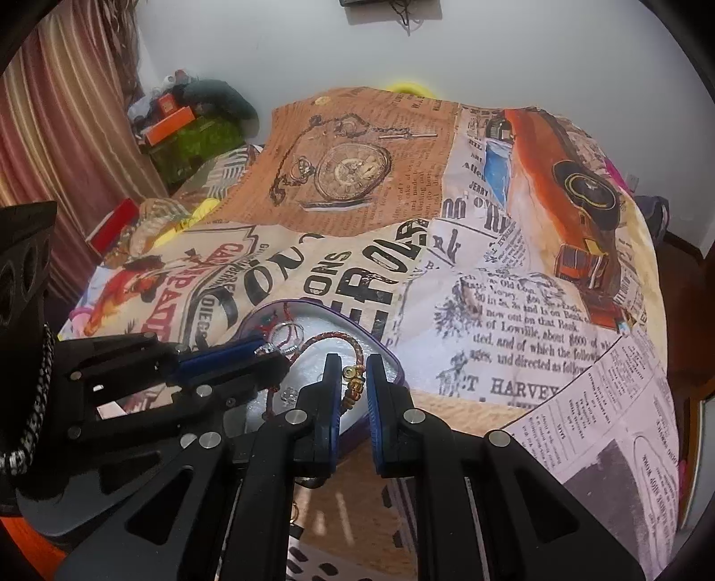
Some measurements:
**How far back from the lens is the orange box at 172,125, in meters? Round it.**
1.00 meters.

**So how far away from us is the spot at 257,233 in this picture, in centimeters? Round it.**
39 centimeters.

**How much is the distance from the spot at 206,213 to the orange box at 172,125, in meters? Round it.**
1.05 meters.

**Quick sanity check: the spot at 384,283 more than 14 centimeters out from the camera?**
Yes.

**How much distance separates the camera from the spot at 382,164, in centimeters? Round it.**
40 centimeters.

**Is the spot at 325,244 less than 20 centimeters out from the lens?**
No.

